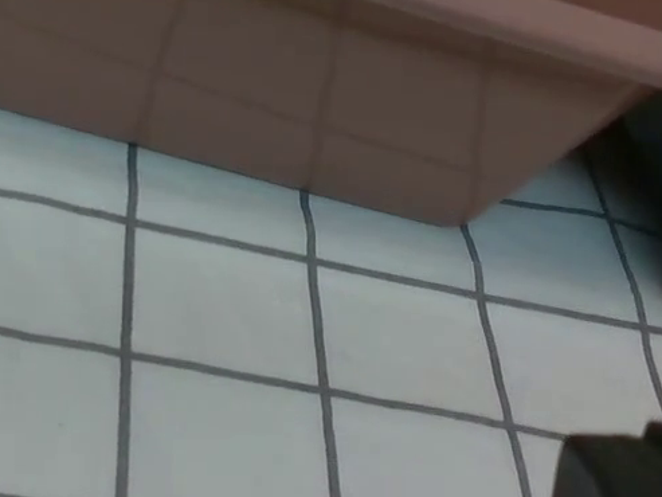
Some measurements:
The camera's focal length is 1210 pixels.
the point at [580, 313]/the point at [430, 456] closer to camera	point at [430, 456]
depth difference (the point at [611, 180] farther than the point at [301, 335]) (meters)	0.088
nearer to lens (the point at [359, 206] / the point at [614, 187])	point at [359, 206]
the point at [600, 101] range from camera (meters)	0.271
direct distance the point at [430, 456]–the point at [580, 313] (meters)	0.073
straight-line distance the point at [611, 180] to the point at [359, 206] (meters)	0.092
